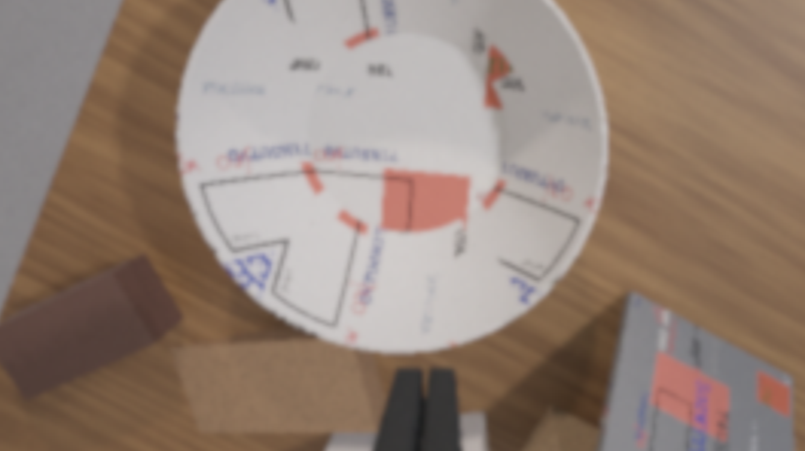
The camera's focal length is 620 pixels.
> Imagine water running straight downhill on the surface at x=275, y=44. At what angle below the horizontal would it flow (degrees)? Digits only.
55
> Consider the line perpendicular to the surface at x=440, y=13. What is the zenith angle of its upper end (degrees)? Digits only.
53
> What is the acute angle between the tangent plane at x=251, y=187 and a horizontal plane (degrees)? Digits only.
55
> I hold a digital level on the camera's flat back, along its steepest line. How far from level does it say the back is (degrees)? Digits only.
18
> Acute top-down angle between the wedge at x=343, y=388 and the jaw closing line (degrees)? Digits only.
12
